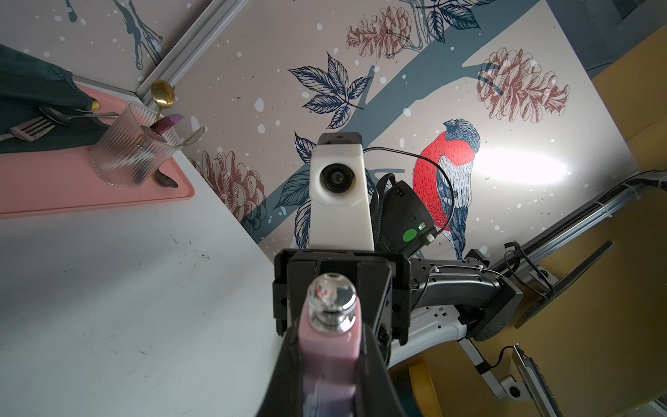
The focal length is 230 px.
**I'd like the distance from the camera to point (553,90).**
Roughly 599 mm from the viewpoint.

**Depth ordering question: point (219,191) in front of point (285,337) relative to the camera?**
Nope

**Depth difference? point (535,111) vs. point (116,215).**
238 mm farther.

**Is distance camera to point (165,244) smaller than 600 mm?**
Yep

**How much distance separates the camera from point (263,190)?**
I'd estimate 717 mm.

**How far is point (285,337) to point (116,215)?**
They're about 437 mm apart.

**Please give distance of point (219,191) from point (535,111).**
Around 913 mm.

